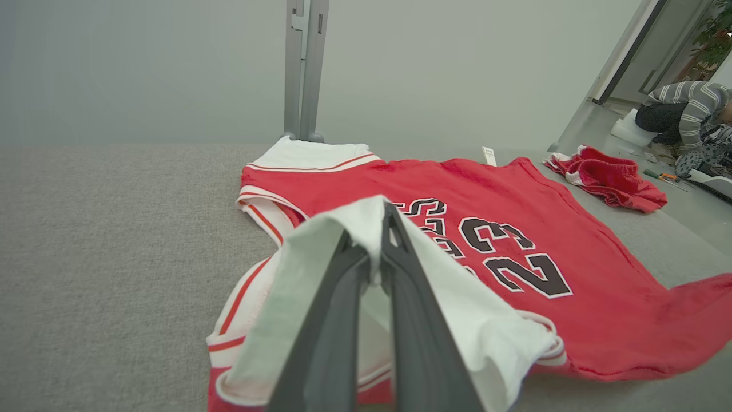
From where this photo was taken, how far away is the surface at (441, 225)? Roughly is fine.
11 inches

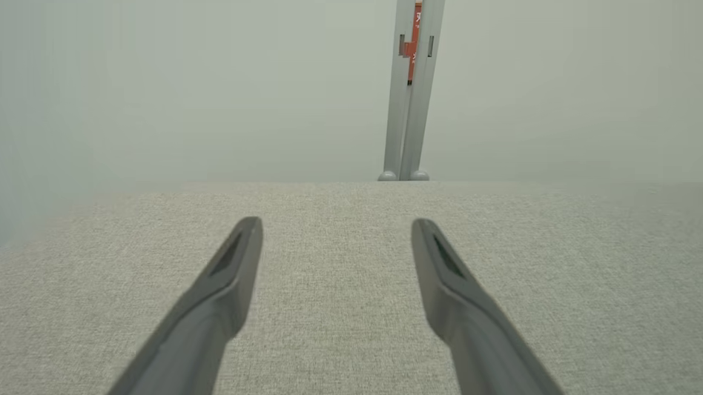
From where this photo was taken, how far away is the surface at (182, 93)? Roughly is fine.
25 inches

